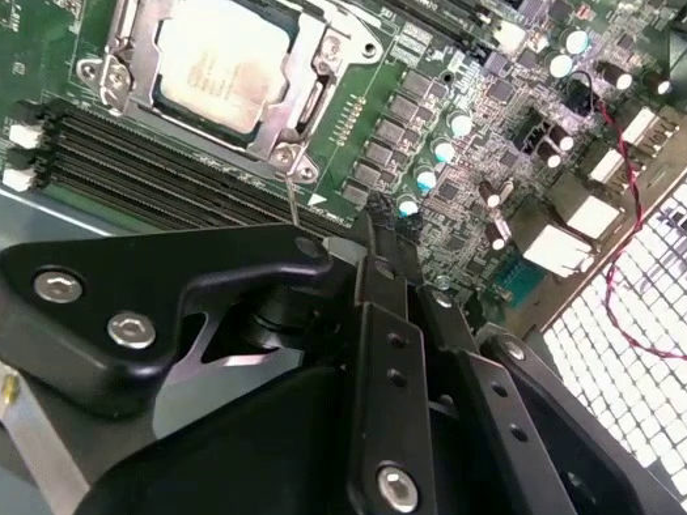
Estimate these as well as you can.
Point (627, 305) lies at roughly 0.185 m from the camera.
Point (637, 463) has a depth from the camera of 0.093 m.
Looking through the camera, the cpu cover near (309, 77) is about 0.197 m away.
